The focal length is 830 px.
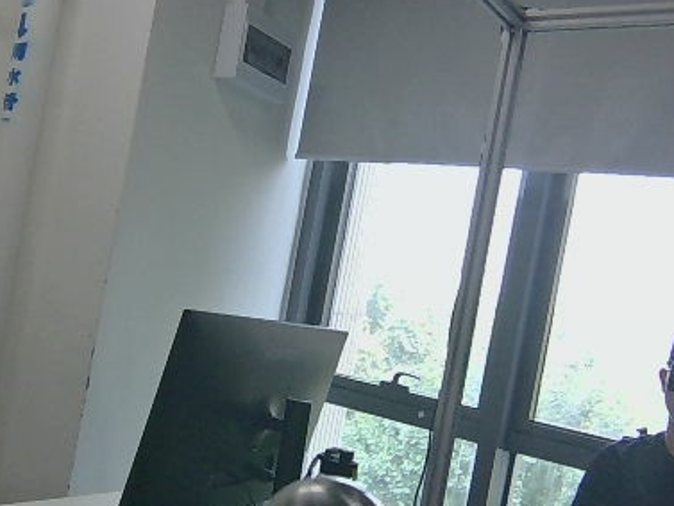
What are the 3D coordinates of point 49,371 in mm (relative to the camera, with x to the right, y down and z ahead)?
(-886, 362, 2485)

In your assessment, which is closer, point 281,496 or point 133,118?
point 281,496

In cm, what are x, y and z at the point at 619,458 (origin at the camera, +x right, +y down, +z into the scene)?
(74.2, 54.4, 223.2)

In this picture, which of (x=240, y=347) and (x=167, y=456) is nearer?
(x=167, y=456)

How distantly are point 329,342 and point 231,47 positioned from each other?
1.493 m

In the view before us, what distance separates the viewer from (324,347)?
1485mm

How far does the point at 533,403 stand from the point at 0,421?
175.3cm

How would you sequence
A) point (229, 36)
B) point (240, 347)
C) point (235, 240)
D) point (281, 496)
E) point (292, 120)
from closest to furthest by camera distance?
point (281, 496) → point (240, 347) → point (229, 36) → point (235, 240) → point (292, 120)

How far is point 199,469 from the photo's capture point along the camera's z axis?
119.5 centimetres

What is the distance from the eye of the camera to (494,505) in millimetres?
2825

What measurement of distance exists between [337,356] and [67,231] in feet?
4.259

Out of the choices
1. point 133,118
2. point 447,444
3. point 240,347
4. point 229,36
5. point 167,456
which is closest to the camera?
point 167,456

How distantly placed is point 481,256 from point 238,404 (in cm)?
50.0

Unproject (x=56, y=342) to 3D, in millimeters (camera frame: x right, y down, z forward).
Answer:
(-860, 273, 2481)

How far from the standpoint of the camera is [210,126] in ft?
8.951

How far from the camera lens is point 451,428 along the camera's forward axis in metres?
1.426

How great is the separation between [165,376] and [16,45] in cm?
182.4

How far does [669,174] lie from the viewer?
8.139 ft

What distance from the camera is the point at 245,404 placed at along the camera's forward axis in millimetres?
1267

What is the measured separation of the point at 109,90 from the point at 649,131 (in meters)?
1.587

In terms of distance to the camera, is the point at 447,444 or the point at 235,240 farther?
the point at 235,240

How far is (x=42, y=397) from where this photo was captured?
97.84 inches

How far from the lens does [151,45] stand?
2.454 m
